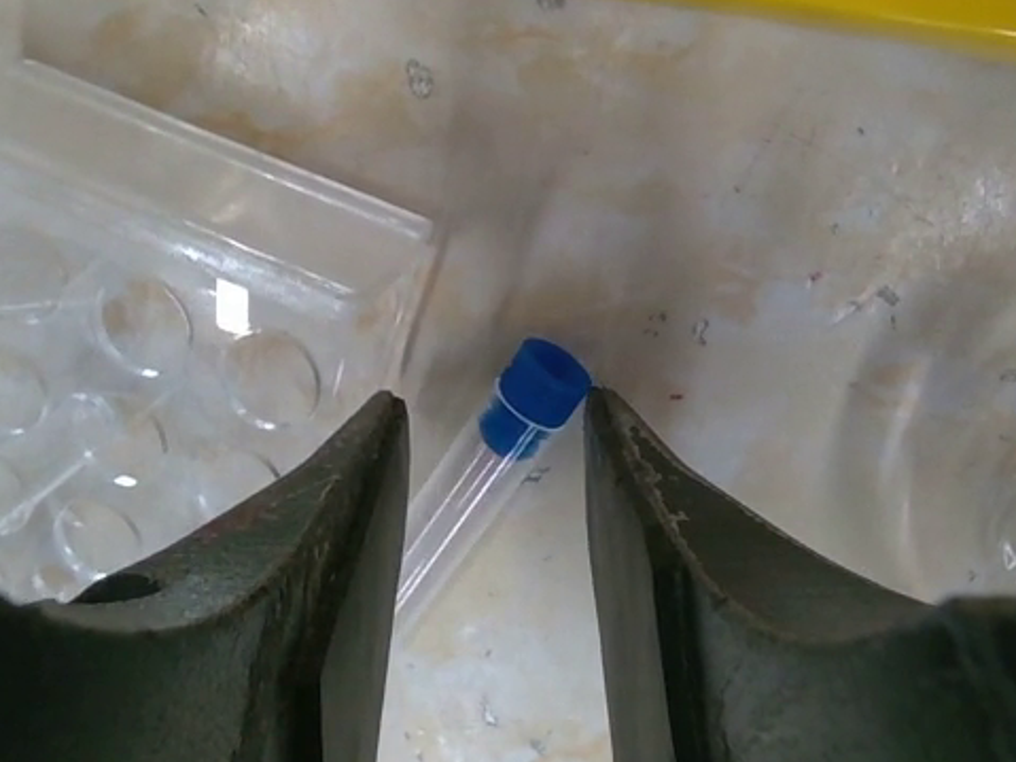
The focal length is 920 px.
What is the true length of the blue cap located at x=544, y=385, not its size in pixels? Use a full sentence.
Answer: At its longest, the blue cap located at x=544, y=385 measures roughly 20 mm.
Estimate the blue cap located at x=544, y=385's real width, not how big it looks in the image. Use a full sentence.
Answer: Width-wise, the blue cap located at x=544, y=385 comes in at 12 mm.
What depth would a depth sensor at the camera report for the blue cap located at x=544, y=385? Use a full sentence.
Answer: The blue cap located at x=544, y=385 appears at a camera distance of 141 mm.
